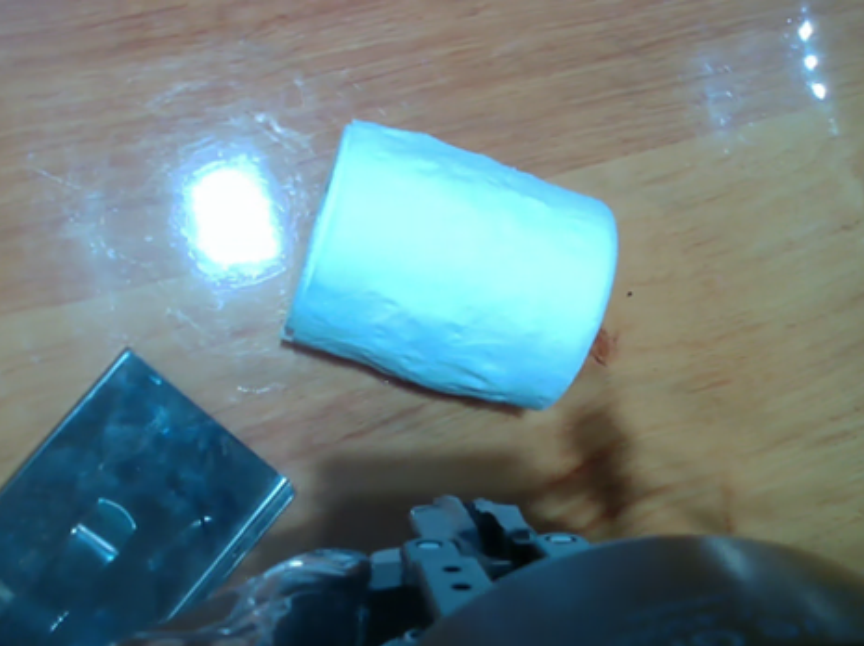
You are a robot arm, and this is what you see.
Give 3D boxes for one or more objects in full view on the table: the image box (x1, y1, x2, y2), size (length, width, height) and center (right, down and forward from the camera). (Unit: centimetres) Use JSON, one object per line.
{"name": "white paper roll", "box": [284, 121, 617, 408], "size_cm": [10.9, 8.8, 8.9], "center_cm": [0.2, -2.0, 35.0]}

